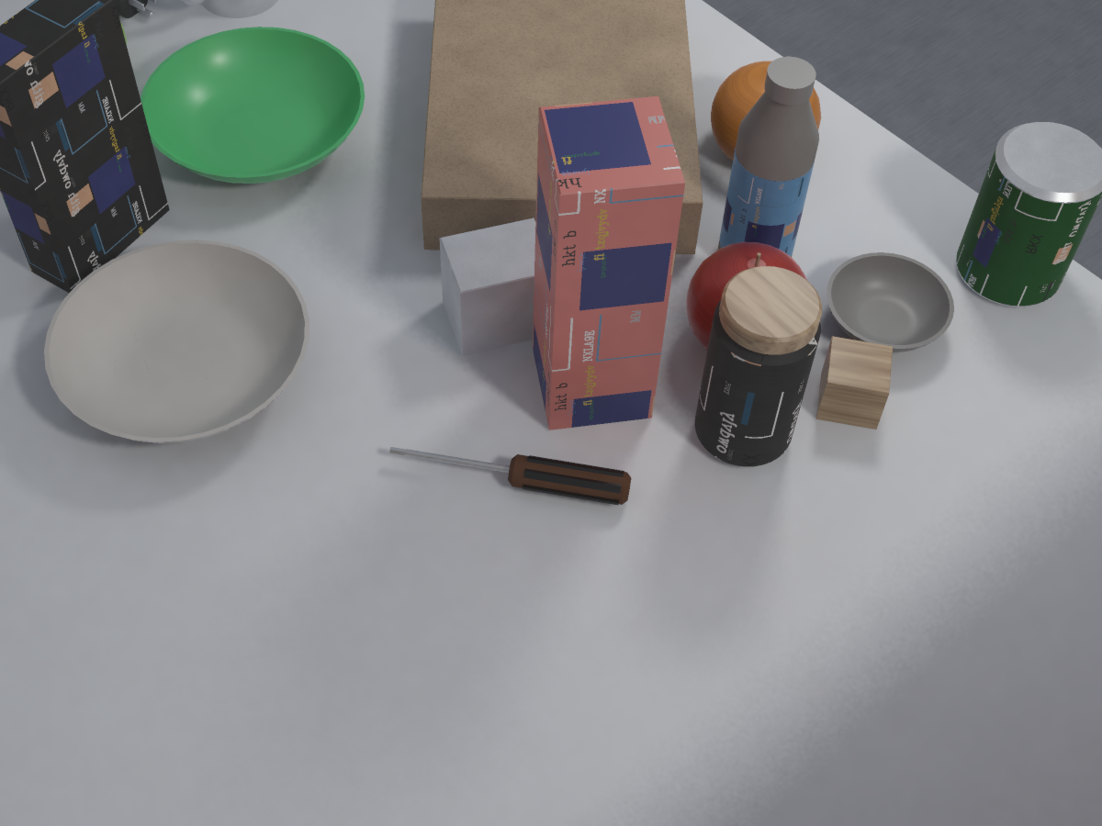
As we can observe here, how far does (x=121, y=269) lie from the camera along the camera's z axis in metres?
0.96

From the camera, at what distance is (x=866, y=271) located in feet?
3.28

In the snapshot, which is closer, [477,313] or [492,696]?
[492,696]

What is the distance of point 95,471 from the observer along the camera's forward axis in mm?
903

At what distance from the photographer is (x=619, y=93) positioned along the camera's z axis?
3.434ft

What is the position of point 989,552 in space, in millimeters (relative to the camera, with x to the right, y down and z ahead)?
(269, 85, 886)

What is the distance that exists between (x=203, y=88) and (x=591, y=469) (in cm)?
45.2

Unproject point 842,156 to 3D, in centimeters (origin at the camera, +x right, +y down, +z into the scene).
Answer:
(22.0, -19.3, 109.0)

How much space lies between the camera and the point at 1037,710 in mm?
824

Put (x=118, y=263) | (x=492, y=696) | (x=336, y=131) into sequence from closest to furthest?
(x=492, y=696) < (x=118, y=263) < (x=336, y=131)

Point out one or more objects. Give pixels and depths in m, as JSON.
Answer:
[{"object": "can", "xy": [1030, 213], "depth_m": 0.931}]

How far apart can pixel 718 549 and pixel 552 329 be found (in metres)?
0.17

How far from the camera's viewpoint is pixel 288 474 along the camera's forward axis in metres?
0.91

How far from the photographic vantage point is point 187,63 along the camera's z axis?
42.81 inches

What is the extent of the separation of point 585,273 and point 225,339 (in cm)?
28.1

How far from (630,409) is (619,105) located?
8.29 inches

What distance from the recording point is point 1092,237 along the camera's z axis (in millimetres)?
2000

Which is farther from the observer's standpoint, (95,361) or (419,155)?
(419,155)
